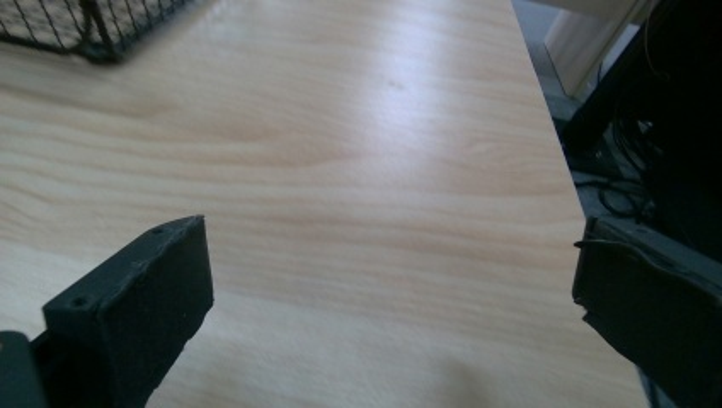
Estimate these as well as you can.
How far is it from the basket near (89, 29) over to the spot at pixel (506, 317)? Reply in plain English.
Answer:
As the crow flies, the basket near (89, 29) to the spot at pixel (506, 317) is 23.2 cm.
How far does the basket near (89, 29) lie from the point of view of this shot? Reply in plain English.
Answer:
Seen from the camera, the basket near (89, 29) lies at a depth of 18.3 cm.
How far from the camera would you say the spot at pixel (601, 106) is? Reply in plain English.
Answer:
The spot at pixel (601, 106) sits 125.5 cm from the camera.
depth from camera for the spot at pixel (68, 136)
Reply in plain English.
Answer:
The z-distance from the camera to the spot at pixel (68, 136) is 15.5 cm.
Depth to the spot at pixel (429, 374), please. Reply in plain English.
Answer:
Relative to the camera, the spot at pixel (429, 374) sits at a depth of 11.3 cm.
Can you tell me which is farther away, the spot at pixel (373, 252) or the spot at pixel (276, 116)? Reply in plain English.
Answer:
Between the spot at pixel (373, 252) and the spot at pixel (276, 116), the object deeper in the scene is the spot at pixel (276, 116).
